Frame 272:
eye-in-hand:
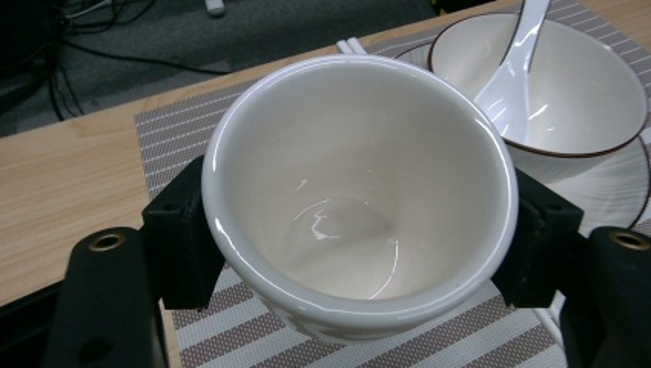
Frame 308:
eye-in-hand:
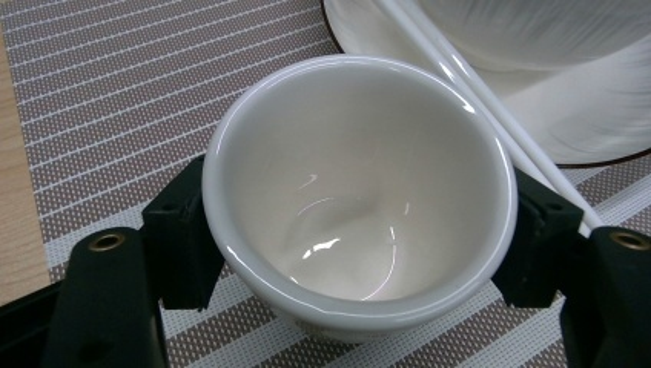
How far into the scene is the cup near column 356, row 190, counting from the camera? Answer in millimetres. Somewhere near 127 mm.
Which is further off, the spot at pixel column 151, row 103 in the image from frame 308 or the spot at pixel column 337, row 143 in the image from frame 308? That's the spot at pixel column 151, row 103 in the image from frame 308.
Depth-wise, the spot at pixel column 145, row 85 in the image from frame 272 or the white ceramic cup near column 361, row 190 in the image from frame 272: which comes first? Closer: the white ceramic cup near column 361, row 190 in the image from frame 272
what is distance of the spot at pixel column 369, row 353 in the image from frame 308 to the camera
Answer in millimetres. That's 122 mm.
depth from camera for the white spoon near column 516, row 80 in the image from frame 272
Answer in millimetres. The camera is 212 mm from the white spoon near column 516, row 80 in the image from frame 272.
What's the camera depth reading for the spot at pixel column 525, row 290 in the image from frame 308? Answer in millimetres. I'd say 80 mm.
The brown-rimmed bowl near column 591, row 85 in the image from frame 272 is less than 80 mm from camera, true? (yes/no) no
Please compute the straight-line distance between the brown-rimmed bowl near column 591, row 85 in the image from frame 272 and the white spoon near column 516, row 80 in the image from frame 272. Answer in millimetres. ~40 mm
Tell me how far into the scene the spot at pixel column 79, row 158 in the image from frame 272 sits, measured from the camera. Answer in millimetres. Its depth is about 243 mm.
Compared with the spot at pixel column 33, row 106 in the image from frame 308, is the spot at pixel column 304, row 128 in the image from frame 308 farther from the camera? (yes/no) no
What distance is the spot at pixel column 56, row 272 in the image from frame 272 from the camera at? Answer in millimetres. Around 201 mm.
